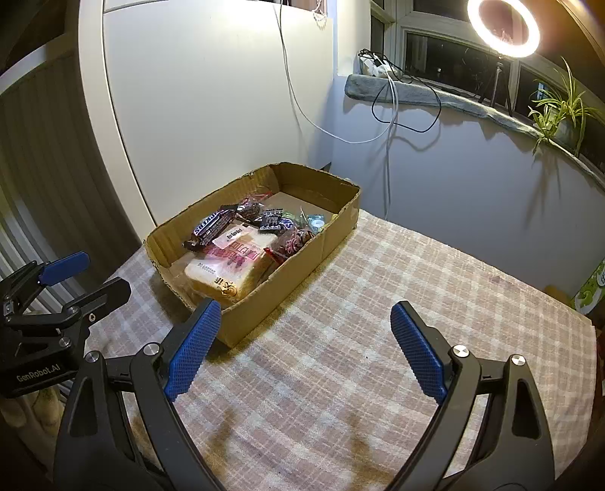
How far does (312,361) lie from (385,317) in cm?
9.1

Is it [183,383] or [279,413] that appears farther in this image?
[279,413]

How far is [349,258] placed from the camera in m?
0.298

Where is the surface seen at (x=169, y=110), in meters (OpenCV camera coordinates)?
(-0.209, -0.200, 0.279)

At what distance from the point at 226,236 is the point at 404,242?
0.242m

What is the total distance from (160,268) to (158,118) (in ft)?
0.757

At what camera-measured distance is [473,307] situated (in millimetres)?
228

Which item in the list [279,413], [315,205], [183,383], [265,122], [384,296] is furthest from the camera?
[265,122]

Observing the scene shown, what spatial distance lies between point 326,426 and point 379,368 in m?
0.076

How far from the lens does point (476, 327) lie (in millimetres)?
207

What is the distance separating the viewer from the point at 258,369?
192 mm

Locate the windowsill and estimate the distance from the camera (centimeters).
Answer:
(416, 95), 49.7 centimeters

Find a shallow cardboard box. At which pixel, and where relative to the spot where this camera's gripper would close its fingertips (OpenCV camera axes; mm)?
(299, 272), offset (-6, -1, 115)

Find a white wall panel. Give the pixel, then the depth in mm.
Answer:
[208,94], 323 mm

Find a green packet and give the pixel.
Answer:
(592,287)

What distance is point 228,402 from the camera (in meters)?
0.166

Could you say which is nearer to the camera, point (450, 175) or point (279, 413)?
point (279, 413)

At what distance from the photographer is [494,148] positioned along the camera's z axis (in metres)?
0.439

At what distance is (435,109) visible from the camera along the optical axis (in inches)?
19.27

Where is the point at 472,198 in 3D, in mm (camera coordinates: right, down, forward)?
(504, -120, 558)

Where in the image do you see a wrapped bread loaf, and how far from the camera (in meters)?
[227,272], 0.226 meters

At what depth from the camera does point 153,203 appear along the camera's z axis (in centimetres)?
32.6
